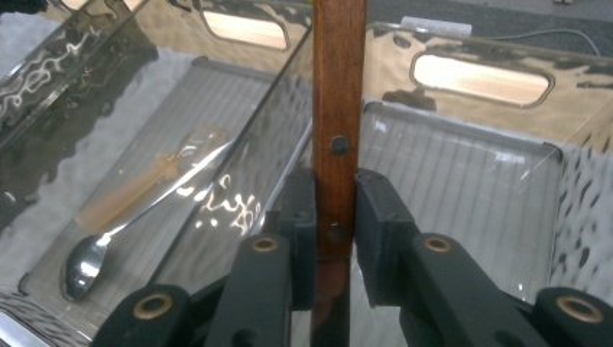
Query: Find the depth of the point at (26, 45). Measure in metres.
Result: 0.363 m
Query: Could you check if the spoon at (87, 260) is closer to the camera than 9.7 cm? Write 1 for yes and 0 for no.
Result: 0
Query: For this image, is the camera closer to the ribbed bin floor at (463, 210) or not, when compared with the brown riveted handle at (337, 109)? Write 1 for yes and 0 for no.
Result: 0
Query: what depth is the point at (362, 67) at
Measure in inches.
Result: 3.2 in
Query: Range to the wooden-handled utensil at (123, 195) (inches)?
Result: 9.5 in
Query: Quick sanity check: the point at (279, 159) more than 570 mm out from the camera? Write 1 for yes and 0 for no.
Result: 0
